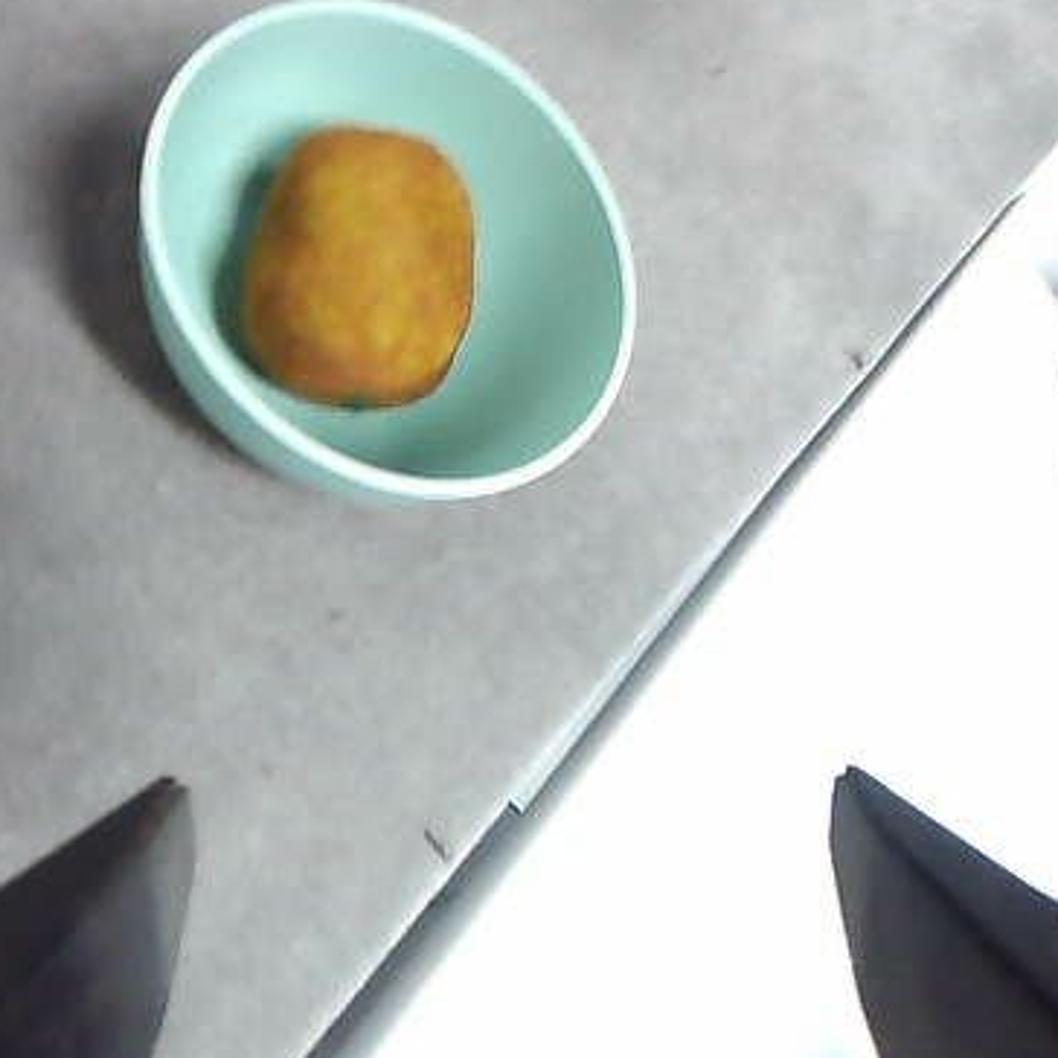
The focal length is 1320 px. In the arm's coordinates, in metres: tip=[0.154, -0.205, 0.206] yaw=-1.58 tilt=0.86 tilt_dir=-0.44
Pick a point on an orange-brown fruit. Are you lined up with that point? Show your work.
Orange-brown fruit: at (356, 263)
Where the gripper would land if it went straight down: (137, 953)
Gap right in the picture ≈ 0.024 m
Gap up in the picture ≈ 0.146 m
Picture right, in the arm's axes = (cos(yaw), sin(yaw)) = (cos(-1.58), sin(-1.58)) = (-0.009, -1.000)
Picture up, in the arm's axes = (-sin(yaw), cos(yaw)) = (1.000, -0.009)
Move = gap right * picture right + gap up * picture up = 0.024 * (-0.009, -1.000) + 0.146 * (1.000, -0.009) = (0.146, -0.025) m
New position = tip + move = (0.154, -0.205) + (0.146, -0.025) = (0.300, -0.230) m
Distance to move = sqrt(0.146^2 + (-0.025)^2) = 0.148 m
Lined up (within 0.02 m)? 0.148 >= 0.02, so no
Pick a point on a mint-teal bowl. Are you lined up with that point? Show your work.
Mint-teal bowl: at (539, 361)
Where the gripper would land if it went straight down: (137, 953)
Gap right in the picture ≈ 0.078 m
Gap up in the picture ≈ 0.141 m
Picture right, in the arm's axes = (cos(yaw), sin(yaw)) = (cos(-1.58), sin(-1.58)) = (-0.009, -1.000)
Picture up, in the arm's axes = (-sin(yaw), cos(yaw)) = (1.000, -0.009)
Move = gap right * picture right + gap up * picture up = 0.078 * (-0.009, -1.000) + 0.141 * (1.000, -0.009) = (0.140, -0.079) m
New position = tip + move = (0.154, -0.205) + (0.140, -0.079) = (0.294, -0.284) m
Distance to move = sqrt(0.140^2 + (-0.079)^2) = 0.161 m
Lined up (within 0.02 m)? 0.161 >= 0.02, so no
